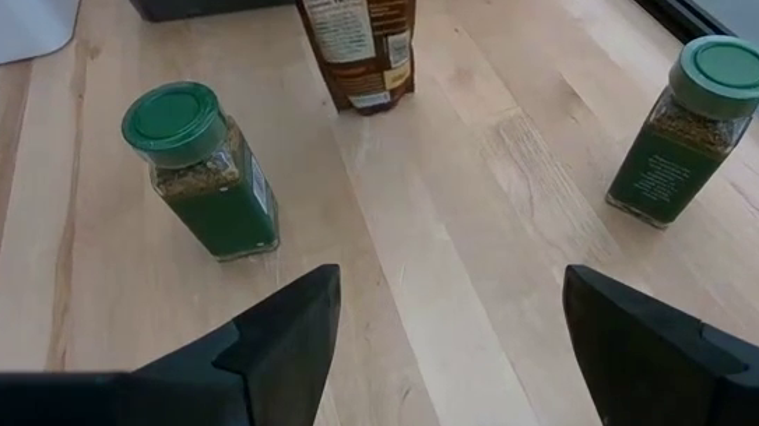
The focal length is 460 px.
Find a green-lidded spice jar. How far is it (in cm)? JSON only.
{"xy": [728, 76], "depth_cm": 20.3}
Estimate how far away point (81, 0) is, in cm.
46.3
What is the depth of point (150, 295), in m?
0.275
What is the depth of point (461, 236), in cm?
28.6
